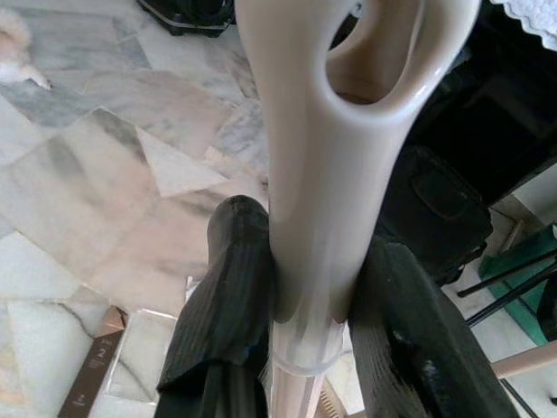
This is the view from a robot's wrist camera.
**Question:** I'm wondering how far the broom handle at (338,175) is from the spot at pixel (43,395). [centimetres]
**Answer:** 76.2

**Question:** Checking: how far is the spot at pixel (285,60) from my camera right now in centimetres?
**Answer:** 6.0

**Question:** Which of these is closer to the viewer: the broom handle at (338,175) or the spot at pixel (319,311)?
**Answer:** broom handle at (338,175)

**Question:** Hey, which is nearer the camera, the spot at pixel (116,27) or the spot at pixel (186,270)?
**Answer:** spot at pixel (186,270)

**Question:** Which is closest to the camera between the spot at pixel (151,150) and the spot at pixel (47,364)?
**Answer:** spot at pixel (47,364)

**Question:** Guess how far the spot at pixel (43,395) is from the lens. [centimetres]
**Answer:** 62.1

